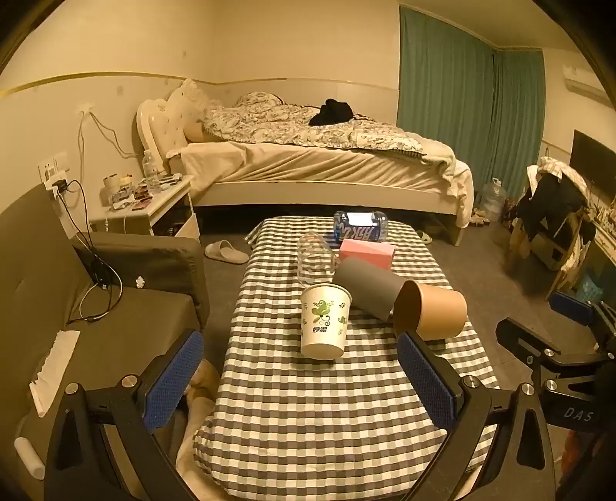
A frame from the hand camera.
- A robot computes the horizontal offset from the brown paper cup near (428, 310) to the white paper cup near (326, 303) in image pixels, with x increasing rightward. Is that offset negative or positive?
a: positive
b: negative
- b
- A bar sliding in from the left side of the image would reach which one last, the white paper cup near (326, 303) or the brown paper cup near (428, 310)?
a: the white paper cup
b: the brown paper cup
- b
